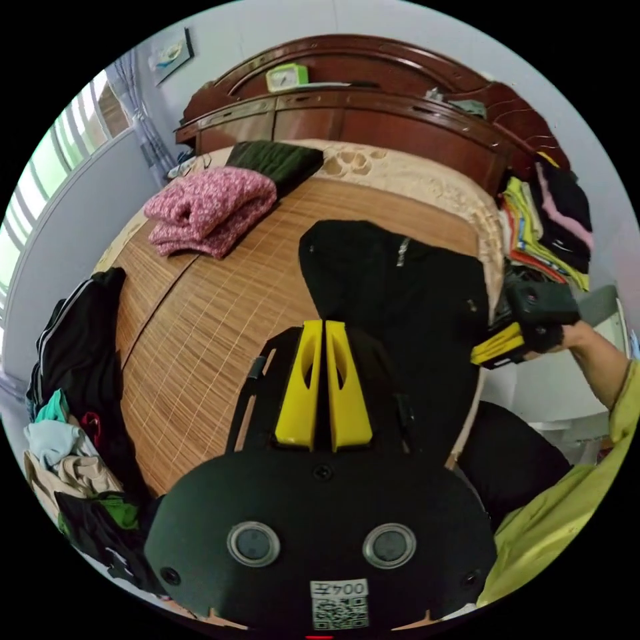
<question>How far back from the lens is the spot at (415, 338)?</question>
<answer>13.9 in</answer>
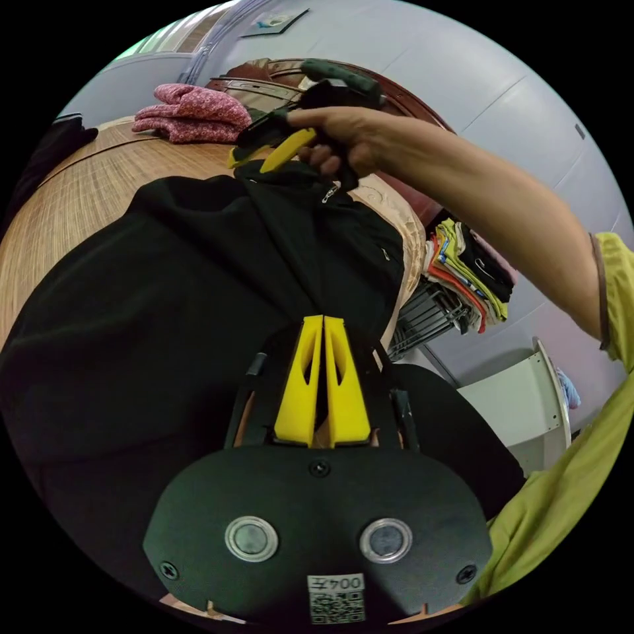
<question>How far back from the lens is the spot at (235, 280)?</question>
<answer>8.7 in</answer>
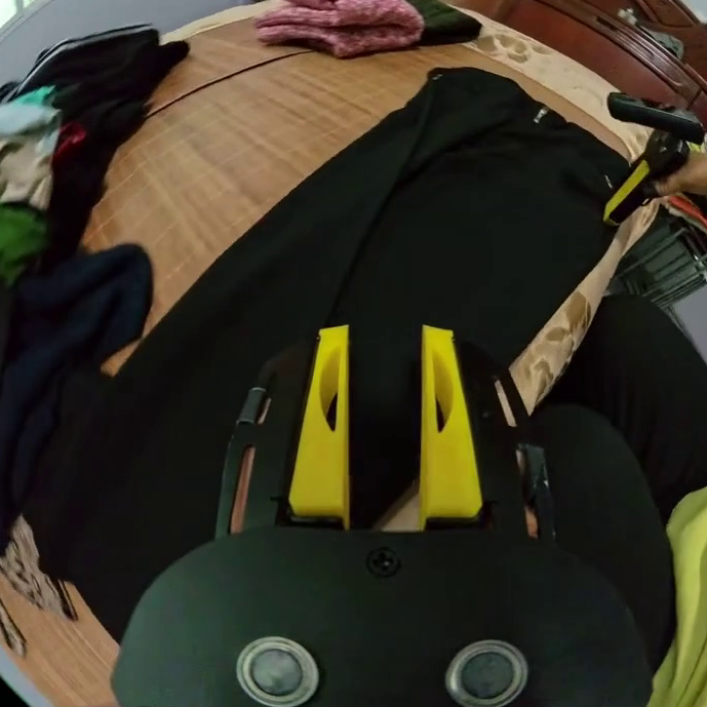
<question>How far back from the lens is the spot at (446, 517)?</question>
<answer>2.4 in</answer>
